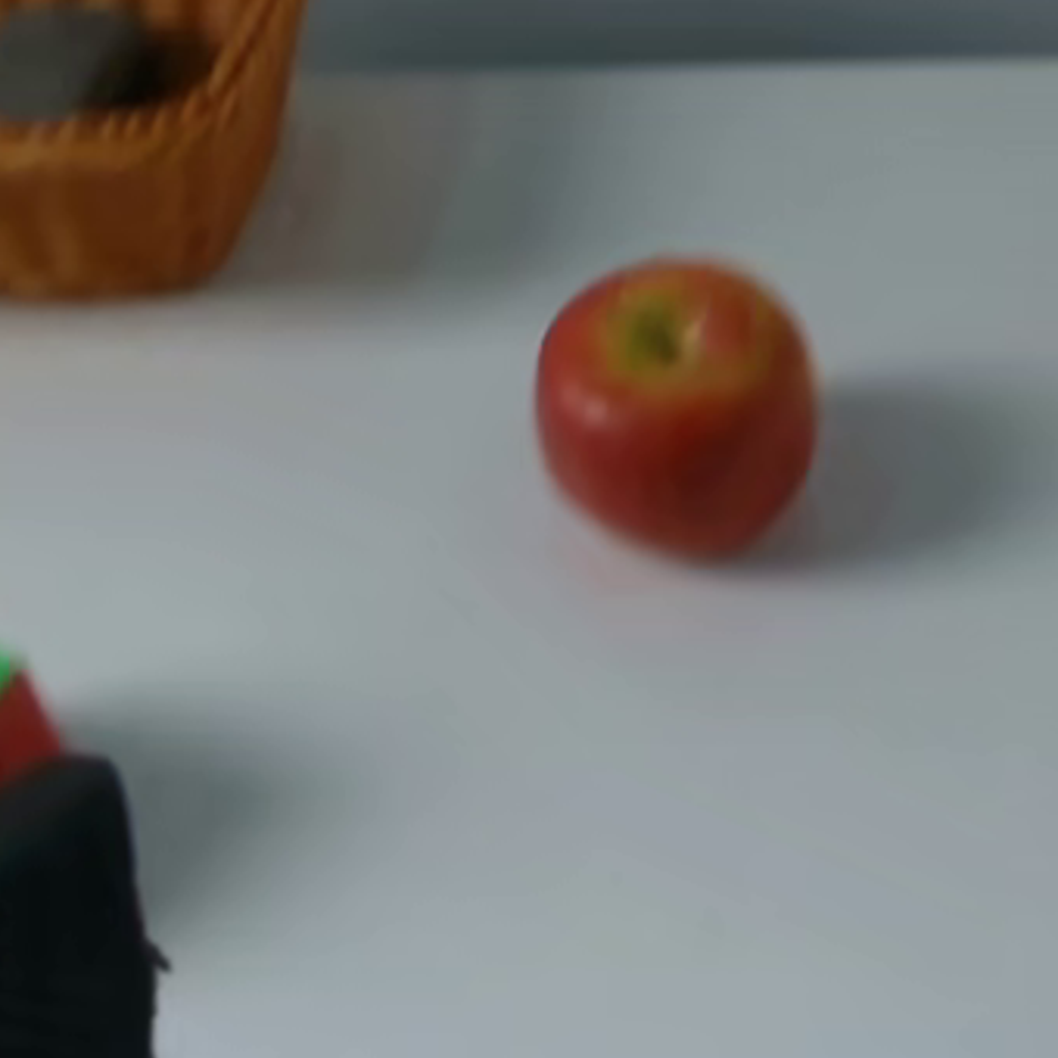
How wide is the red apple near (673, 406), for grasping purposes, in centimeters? Approx. 7.4 cm
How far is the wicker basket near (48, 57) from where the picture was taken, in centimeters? Approx. 66.2 cm
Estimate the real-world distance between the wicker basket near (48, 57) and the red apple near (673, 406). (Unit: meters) Approx. 0.311 m
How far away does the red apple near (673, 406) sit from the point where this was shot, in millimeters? Approx. 485 mm
